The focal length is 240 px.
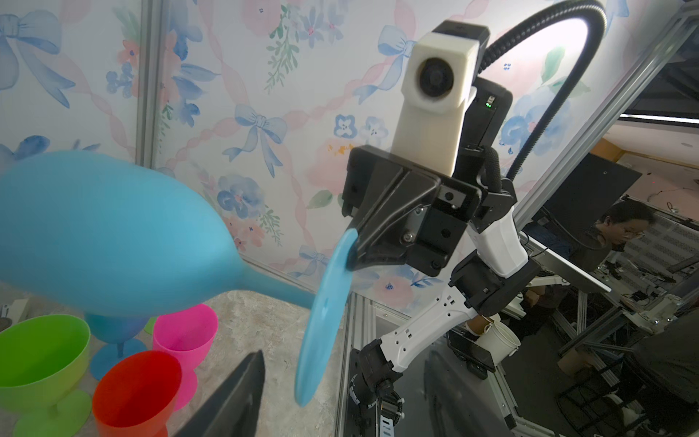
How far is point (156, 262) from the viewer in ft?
0.391

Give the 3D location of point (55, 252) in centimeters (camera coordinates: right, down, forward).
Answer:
(-13.3, 1.2, 11.2)

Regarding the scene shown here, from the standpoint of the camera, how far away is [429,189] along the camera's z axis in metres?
0.160

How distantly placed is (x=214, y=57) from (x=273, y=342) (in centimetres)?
66.7

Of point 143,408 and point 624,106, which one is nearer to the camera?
point 143,408

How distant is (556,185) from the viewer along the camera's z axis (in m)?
0.624

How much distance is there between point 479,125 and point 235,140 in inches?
25.08

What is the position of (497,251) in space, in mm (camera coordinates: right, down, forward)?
(239, 39, 382)

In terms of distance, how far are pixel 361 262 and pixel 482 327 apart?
3.291 feet

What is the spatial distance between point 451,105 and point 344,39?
0.527 m

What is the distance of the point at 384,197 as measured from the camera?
154mm

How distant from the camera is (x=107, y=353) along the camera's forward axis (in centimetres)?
43.5

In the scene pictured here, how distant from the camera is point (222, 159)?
70.9 cm

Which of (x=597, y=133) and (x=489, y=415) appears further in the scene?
(x=597, y=133)

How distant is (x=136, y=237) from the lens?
0.117m

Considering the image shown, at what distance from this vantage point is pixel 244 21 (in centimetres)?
56.5

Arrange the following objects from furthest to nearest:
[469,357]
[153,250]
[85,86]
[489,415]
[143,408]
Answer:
[469,357]
[85,86]
[143,408]
[153,250]
[489,415]
